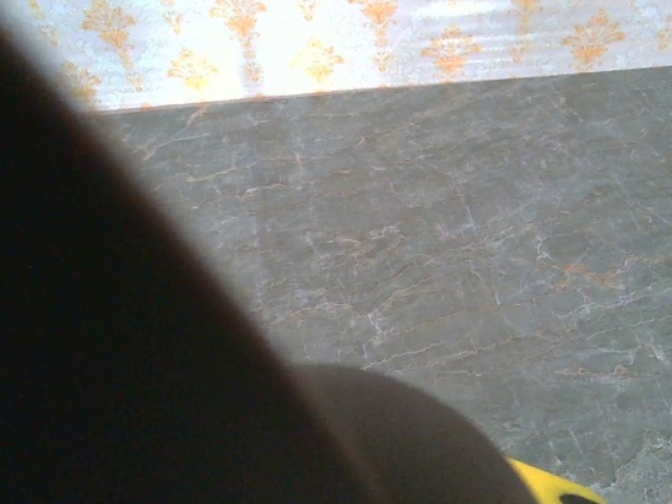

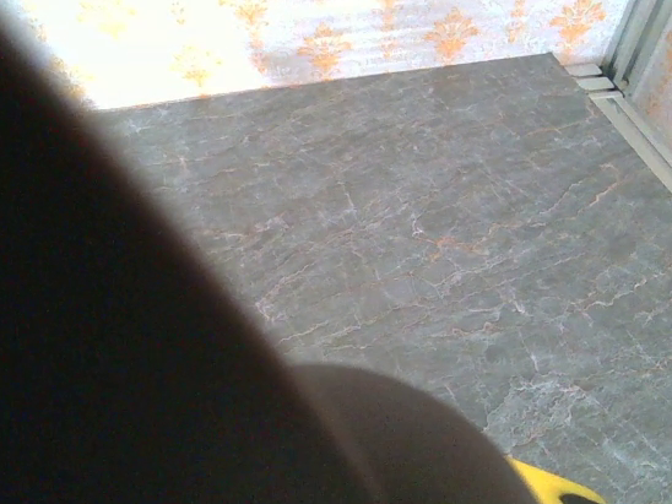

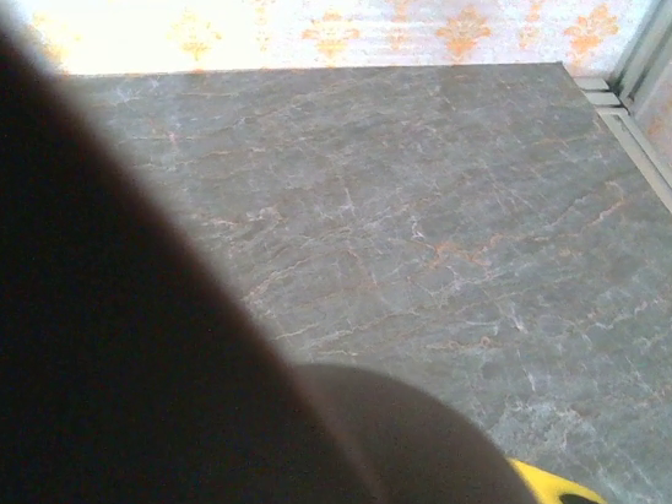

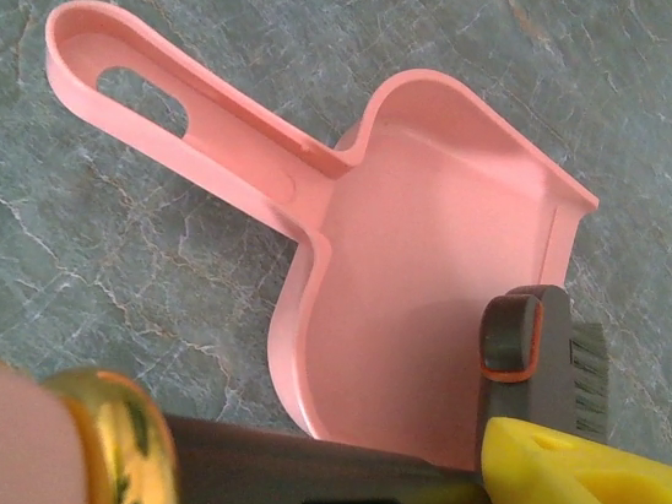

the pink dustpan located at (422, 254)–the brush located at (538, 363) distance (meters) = 0.064
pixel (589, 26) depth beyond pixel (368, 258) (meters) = 0.099
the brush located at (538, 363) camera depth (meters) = 0.133
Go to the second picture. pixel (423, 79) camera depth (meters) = 0.545
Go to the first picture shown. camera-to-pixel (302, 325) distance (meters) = 0.357
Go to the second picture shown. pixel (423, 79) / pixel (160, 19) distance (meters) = 0.288
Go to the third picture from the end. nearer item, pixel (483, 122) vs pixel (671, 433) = pixel (671, 433)
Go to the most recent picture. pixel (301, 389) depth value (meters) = 0.126
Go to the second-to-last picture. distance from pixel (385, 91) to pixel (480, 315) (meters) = 0.275
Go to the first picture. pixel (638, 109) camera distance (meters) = 0.470
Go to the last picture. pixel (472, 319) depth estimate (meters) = 0.189
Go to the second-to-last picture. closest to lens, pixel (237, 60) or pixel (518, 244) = pixel (518, 244)
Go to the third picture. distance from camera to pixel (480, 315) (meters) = 0.337
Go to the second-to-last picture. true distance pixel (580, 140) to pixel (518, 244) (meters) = 0.162
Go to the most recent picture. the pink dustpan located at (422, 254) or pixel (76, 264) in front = pixel (76, 264)
